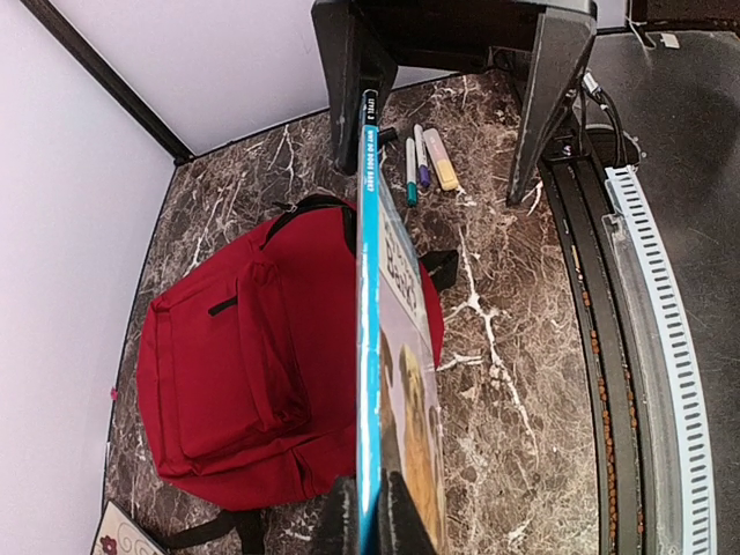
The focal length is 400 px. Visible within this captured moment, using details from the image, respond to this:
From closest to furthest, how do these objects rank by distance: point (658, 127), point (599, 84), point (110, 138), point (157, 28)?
point (658, 127) < point (599, 84) < point (157, 28) < point (110, 138)

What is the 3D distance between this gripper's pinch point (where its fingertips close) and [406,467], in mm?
33

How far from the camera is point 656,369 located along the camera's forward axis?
1.045ft

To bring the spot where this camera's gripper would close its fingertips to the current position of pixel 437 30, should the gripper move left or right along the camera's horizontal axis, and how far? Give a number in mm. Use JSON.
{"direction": "right", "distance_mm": 33}

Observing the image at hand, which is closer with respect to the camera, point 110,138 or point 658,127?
point 658,127

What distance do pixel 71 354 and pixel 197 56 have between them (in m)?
0.597

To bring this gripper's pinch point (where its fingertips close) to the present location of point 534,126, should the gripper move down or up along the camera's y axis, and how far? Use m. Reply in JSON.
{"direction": "up", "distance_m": 0.110}

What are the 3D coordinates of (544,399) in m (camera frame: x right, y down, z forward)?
(0.185, 0.121, 0.358)

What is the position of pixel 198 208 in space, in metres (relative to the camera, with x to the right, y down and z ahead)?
(-0.308, -0.134, 0.706)

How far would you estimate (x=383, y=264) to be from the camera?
4.74 inches

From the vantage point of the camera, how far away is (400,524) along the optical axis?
6.6 cm

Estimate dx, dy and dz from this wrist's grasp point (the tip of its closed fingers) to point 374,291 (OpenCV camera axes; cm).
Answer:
(0.1, -5.1, 1.5)

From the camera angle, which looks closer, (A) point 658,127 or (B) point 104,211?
(A) point 658,127

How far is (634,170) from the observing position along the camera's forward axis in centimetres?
41.4

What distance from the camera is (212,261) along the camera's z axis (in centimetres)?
57.3

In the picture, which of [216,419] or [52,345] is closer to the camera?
[216,419]

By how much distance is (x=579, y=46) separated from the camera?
0.110 metres

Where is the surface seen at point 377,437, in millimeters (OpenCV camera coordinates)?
(4, 36, 86)

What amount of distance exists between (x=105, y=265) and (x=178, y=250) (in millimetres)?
153

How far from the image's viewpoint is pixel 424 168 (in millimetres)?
533

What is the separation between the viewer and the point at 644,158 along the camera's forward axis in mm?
415

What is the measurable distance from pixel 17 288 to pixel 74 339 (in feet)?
0.448

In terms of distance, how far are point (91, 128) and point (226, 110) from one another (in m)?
0.293

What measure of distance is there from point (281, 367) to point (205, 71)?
24.08 inches

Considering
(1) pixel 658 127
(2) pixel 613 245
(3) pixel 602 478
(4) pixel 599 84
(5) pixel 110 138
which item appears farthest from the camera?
(5) pixel 110 138

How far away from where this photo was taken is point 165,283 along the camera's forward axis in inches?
25.51

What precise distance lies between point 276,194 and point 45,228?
416 mm
